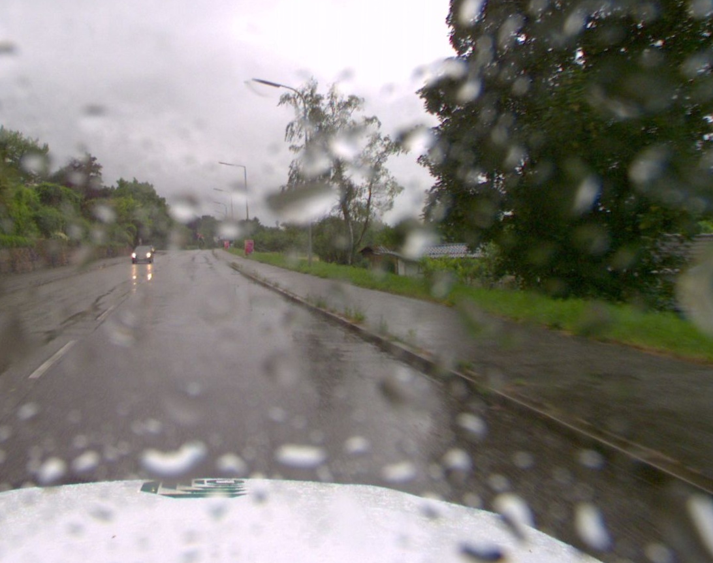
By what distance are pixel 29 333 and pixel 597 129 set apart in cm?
1166

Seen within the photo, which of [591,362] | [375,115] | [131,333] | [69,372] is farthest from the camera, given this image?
[375,115]

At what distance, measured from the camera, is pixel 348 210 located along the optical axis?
4928 cm

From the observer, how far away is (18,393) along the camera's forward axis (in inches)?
234

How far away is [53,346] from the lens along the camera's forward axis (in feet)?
28.8

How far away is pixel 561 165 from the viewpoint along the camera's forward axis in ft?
60.1

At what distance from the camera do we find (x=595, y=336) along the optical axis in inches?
364

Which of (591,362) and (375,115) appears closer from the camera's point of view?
(591,362)

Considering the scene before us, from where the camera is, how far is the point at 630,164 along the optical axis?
1847 centimetres

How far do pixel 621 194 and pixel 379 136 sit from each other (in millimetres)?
37749

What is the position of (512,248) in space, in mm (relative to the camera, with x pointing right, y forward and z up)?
(4087, 19738, 972)

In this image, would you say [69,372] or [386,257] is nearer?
[69,372]

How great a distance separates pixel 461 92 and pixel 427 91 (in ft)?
2.76

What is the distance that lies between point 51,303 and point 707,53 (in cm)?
1700

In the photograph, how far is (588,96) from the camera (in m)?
14.5

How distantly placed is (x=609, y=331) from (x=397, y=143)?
44.4 m

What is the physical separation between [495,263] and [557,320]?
11.3 m

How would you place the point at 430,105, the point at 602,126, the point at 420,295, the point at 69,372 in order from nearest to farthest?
the point at 69,372
the point at 602,126
the point at 420,295
the point at 430,105

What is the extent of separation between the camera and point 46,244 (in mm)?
37982

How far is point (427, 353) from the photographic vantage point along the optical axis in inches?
331

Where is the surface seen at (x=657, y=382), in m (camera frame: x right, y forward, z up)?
(2.57, 6.78, -0.88)

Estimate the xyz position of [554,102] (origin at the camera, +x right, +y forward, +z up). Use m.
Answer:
(3.94, 14.84, 3.79)

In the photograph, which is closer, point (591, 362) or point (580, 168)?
point (591, 362)
